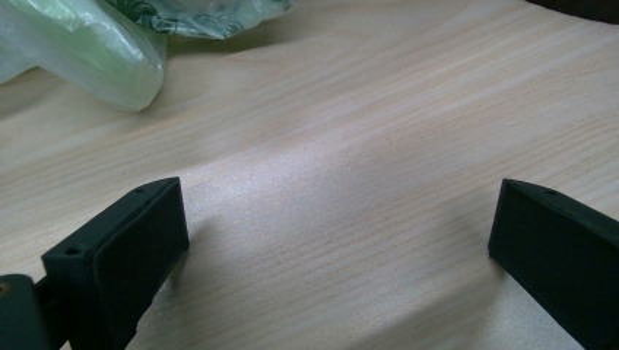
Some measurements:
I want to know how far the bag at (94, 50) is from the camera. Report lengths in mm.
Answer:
Looks like 102 millimeters.
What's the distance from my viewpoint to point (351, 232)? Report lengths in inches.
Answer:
Maybe 4.0 inches.
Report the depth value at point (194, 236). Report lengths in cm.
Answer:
10.1 centimeters or so.
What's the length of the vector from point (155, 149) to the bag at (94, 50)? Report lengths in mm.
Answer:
My estimate is 37 millimeters.
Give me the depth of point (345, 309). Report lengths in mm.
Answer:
Approximately 92 millimeters.
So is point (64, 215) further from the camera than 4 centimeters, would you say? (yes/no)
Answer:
yes
